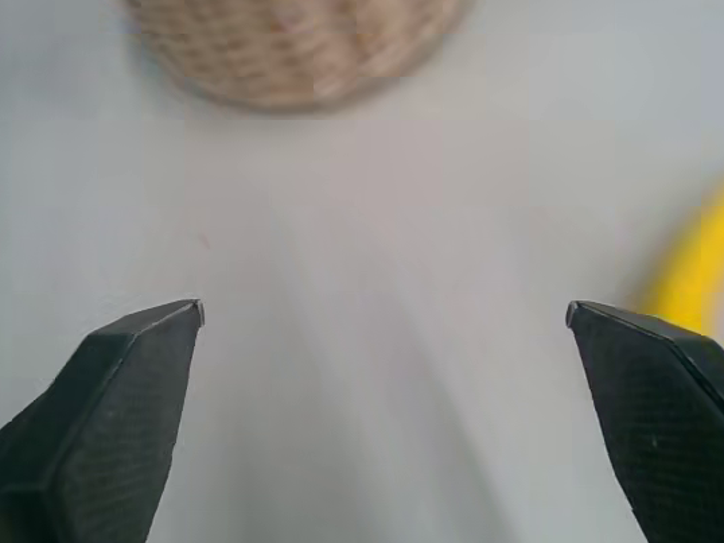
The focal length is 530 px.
> What distance is point column 444, row 390 from the camera at? Give it in centimetres. Just the number.
19.5
> how far between point column 444, row 390 and point column 719, row 274
Give it in centimetres. Just the number.
10.0
> Measure point column 499, row 519 to point column 448, row 311, straight line. Give it in centimetres. Just the number.
7.5
> How far is point column 633, row 473 from me, looking through this camera? Give it in centimetres. Just the number.
8.0
> How distant is point column 473, row 383 from point column 633, row 473? Give it in centimetres. Just the number.
11.5
